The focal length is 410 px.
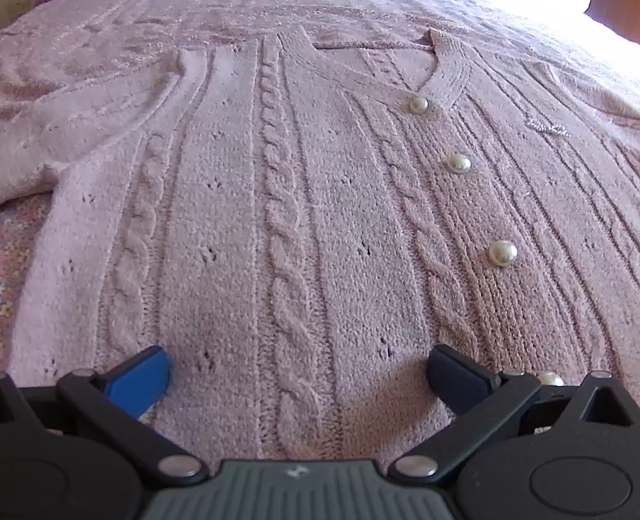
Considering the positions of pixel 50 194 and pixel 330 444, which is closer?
pixel 330 444

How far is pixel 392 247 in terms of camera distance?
0.184 meters

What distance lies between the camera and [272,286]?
0.165m

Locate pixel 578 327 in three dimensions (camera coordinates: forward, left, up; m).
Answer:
(0.160, -0.121, -0.032)

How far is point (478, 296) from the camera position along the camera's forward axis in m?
0.167

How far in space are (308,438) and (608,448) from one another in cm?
9.5

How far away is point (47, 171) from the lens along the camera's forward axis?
0.192 m

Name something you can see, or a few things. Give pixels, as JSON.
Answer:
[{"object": "pink cable-knit cardigan", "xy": [282, 199]}]

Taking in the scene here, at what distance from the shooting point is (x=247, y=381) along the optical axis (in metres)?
0.138

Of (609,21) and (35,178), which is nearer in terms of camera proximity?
(35,178)

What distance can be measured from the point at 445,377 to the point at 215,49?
0.348 m

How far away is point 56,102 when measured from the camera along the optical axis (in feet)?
0.881

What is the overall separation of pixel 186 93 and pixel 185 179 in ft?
0.373

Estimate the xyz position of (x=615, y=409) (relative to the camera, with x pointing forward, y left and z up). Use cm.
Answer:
(7.1, -6.9, -3.5)

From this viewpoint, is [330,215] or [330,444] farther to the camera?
[330,215]

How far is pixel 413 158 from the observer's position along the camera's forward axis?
0.230 meters

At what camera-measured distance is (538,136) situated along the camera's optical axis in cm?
26.0

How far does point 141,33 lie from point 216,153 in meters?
0.366
